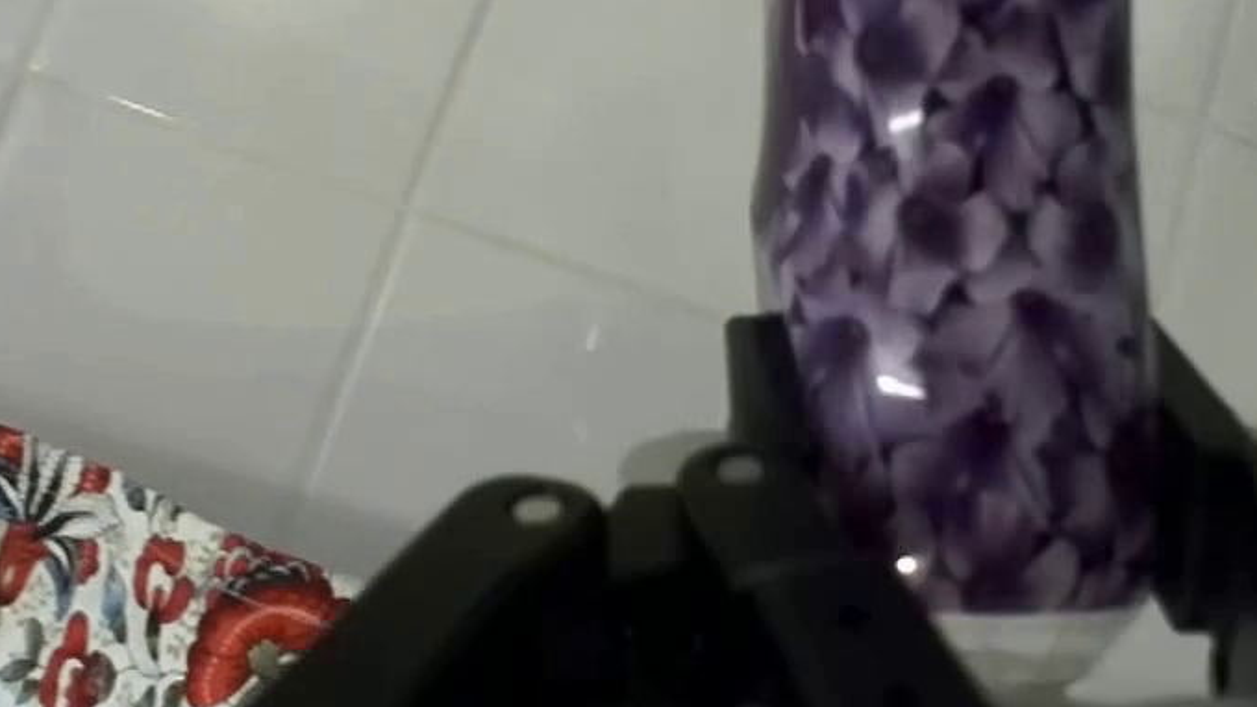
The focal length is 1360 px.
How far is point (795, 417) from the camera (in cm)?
13.9
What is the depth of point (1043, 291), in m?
0.140
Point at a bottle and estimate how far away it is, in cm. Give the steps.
Location: (950, 223)
Edge pixels: (768, 131), (1130, 112)
Size in the image = √((1130 − 768)² + (131 − 112)²) = 362 px
Real size ≈ 4.0 cm
Depth = focal length × real size / size in the image = 1360 × 4.0 / 362 = 15.0 cm
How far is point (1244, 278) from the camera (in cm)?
41.4
